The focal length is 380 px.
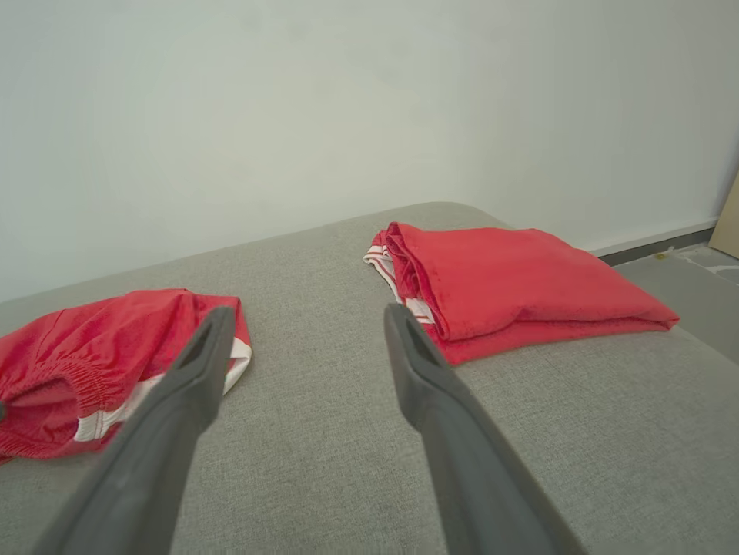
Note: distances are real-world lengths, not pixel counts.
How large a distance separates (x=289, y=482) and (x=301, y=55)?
602mm

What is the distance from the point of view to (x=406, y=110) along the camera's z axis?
2.214ft

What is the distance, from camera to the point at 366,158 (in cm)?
68.7

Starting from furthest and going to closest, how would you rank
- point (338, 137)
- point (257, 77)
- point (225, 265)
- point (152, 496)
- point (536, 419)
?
point (338, 137)
point (257, 77)
point (225, 265)
point (536, 419)
point (152, 496)

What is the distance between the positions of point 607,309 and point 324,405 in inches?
8.79

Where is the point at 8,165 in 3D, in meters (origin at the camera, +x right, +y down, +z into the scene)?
(-0.553, -0.177, 0.507)

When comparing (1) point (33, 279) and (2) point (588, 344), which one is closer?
(2) point (588, 344)

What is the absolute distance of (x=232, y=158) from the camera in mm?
614

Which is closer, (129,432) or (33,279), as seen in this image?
(129,432)

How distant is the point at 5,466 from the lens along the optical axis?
0.211m

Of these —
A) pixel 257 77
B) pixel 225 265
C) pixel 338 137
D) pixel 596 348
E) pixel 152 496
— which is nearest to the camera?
pixel 152 496

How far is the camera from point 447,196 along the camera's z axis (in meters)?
0.771

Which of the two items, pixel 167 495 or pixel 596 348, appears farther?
pixel 596 348

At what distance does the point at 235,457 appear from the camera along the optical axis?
0.221m

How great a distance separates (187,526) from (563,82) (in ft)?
2.851

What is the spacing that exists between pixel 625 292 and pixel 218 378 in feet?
1.105

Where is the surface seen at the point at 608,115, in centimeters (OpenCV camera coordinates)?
(46.5, -31.6, 79.8)

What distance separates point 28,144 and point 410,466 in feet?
2.265

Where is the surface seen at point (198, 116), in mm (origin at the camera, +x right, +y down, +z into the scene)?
(-269, -253, 572)

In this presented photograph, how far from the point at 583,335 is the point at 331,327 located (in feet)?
0.642

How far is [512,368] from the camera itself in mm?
277

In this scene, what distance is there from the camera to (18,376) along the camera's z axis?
0.725ft

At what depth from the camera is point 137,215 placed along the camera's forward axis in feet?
1.965
